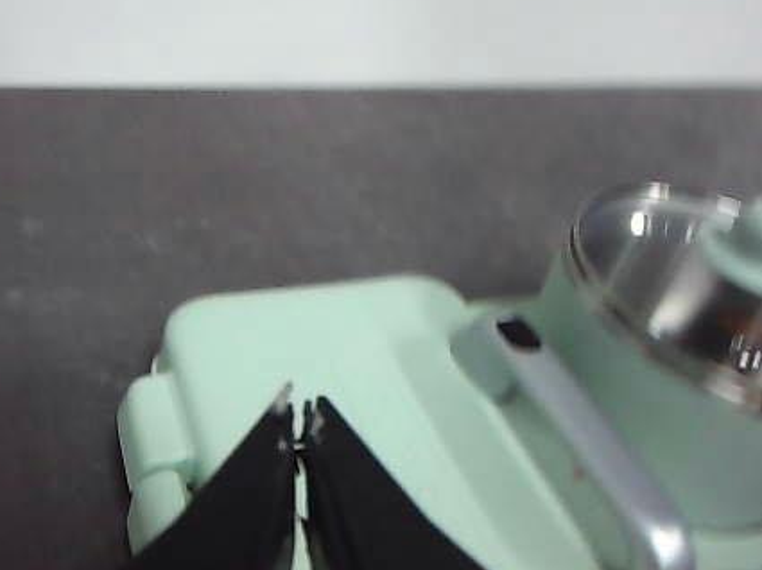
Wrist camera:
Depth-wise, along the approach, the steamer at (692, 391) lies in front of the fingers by 196 mm.
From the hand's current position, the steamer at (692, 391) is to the right.
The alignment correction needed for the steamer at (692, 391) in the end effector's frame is 165 mm right and 114 mm down.
